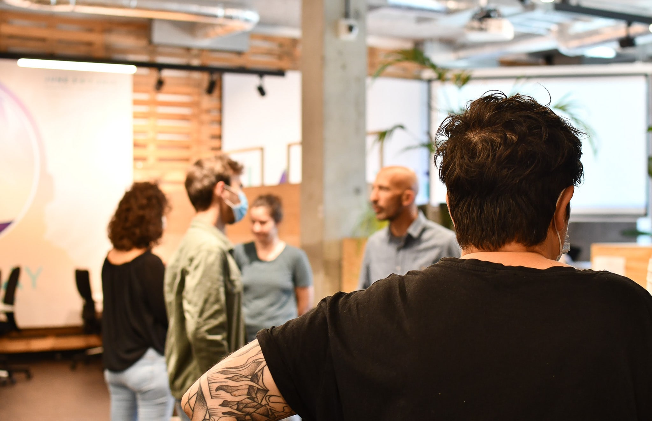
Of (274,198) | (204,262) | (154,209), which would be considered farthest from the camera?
(274,198)

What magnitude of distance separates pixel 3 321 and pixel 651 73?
27.4 feet

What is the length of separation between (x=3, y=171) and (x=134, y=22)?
2.41 m

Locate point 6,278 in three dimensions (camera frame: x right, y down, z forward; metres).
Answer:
(-3.63, 0.77, 6.84)

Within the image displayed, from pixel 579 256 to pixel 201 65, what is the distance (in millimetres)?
5233

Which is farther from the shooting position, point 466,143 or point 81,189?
point 81,189

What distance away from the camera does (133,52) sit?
7.62 m

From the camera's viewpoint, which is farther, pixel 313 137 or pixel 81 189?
pixel 81 189

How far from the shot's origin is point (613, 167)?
785 cm

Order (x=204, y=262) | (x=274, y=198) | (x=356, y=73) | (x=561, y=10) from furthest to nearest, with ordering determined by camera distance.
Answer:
(x=561, y=10), (x=356, y=73), (x=274, y=198), (x=204, y=262)

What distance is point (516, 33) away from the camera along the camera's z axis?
8.25m

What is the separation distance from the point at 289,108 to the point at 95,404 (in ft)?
14.8

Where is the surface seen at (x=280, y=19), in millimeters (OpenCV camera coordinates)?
(-600, -2499, 7910)

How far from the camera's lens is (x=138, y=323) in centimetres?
245

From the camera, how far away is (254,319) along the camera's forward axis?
3.15 meters

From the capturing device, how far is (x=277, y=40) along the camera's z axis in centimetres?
831

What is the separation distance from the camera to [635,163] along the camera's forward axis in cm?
791

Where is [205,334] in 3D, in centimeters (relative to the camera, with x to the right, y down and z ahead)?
(-40, 41, 201)

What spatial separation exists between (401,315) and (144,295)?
1830 mm

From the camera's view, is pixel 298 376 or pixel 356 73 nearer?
pixel 298 376

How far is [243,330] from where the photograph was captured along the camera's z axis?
2.20 m

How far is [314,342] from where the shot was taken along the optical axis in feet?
3.00

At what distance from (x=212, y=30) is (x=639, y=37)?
5.43 meters
